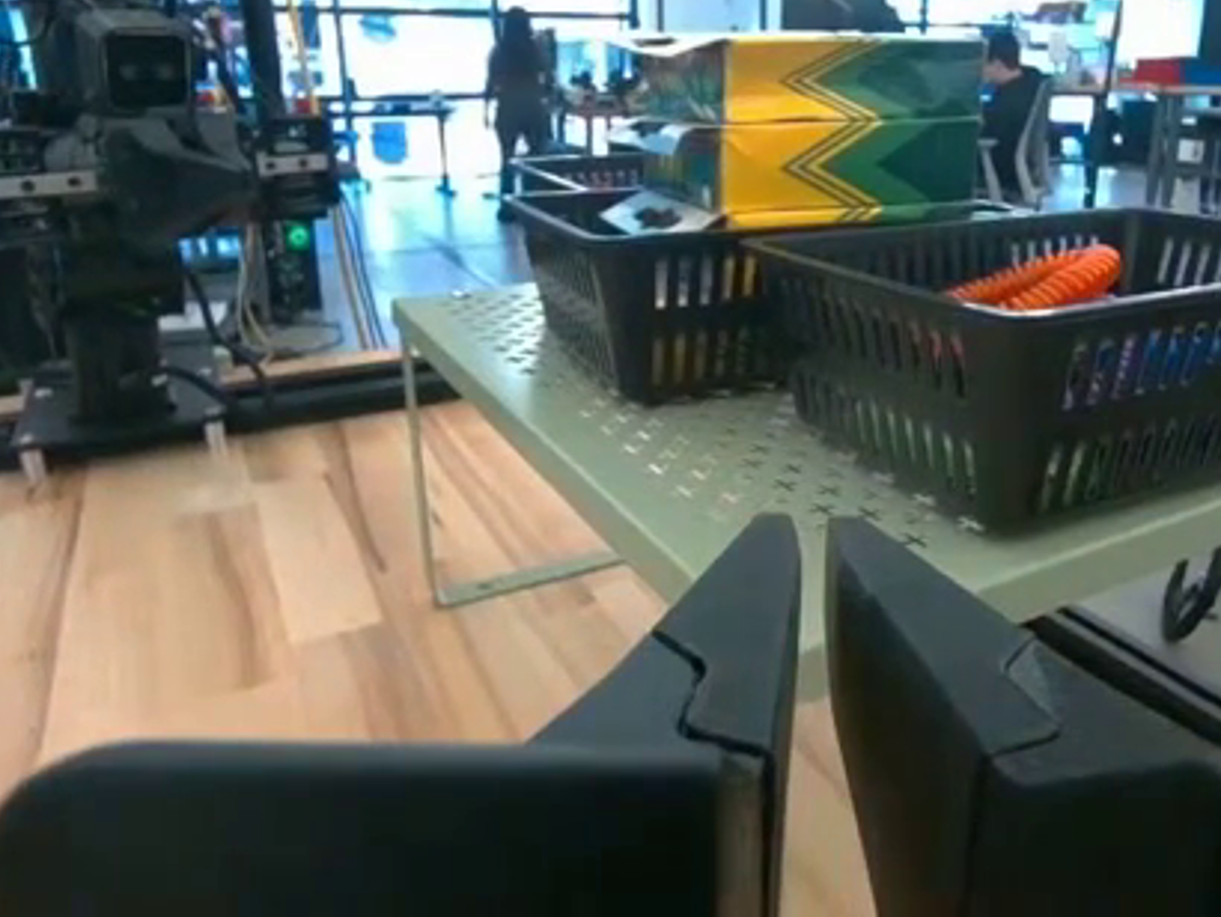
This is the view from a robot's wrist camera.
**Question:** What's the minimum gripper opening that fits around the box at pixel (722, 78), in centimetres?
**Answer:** 2.5 cm

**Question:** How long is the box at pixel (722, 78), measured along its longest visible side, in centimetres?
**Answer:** 11.1 cm end to end.

